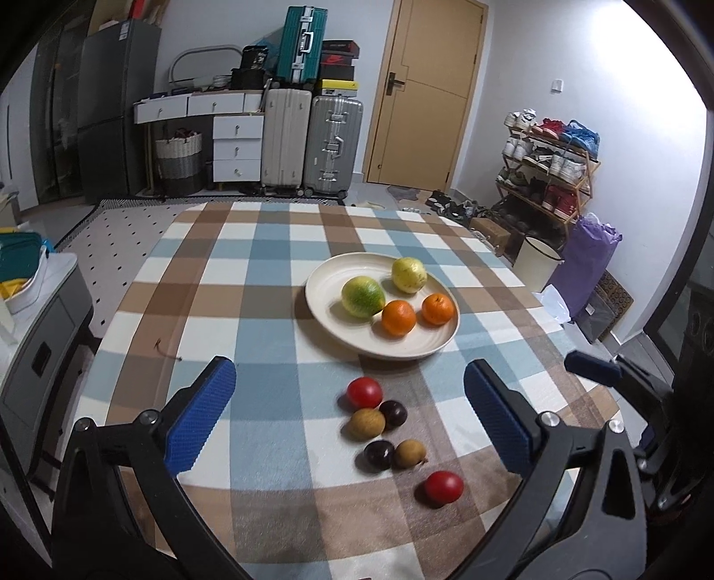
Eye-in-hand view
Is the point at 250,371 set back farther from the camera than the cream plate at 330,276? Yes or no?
No.
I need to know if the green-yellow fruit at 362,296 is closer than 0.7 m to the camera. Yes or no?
Yes.
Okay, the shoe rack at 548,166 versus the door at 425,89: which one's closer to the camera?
The shoe rack.
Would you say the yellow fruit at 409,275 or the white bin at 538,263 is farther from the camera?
The white bin.
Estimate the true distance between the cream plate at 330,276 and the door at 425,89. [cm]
245.2 cm.
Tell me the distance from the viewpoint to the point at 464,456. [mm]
201 mm.
